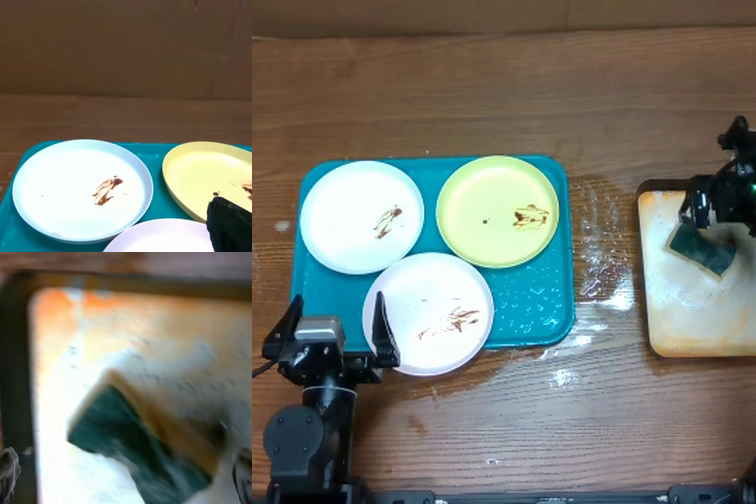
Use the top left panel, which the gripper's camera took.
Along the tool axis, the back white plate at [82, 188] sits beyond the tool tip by 7 in.
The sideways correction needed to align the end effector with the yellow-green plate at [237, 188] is 8 in to the right.
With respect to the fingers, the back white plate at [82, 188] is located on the left.
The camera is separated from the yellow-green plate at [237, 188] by 13 in.
